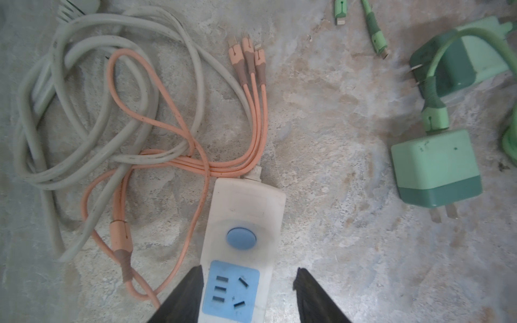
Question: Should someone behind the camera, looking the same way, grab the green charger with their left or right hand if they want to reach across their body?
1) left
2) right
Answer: 1) left

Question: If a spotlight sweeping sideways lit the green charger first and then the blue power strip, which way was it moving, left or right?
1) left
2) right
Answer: 1) left

